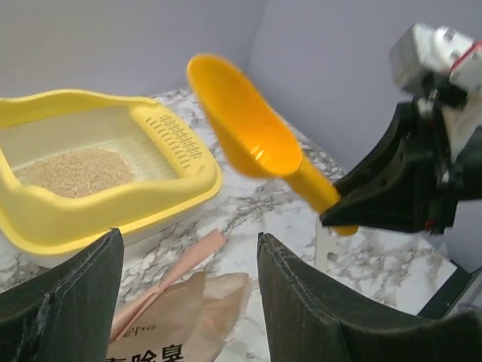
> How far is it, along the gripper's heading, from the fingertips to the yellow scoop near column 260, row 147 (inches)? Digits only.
5.5
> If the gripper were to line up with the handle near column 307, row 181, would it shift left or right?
right
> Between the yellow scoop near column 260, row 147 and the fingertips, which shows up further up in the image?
the yellow scoop near column 260, row 147
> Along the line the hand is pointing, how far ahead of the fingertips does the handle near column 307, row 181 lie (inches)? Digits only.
5.1
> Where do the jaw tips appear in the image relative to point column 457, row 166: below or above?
below
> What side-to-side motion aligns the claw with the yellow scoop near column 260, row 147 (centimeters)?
right: 5.0
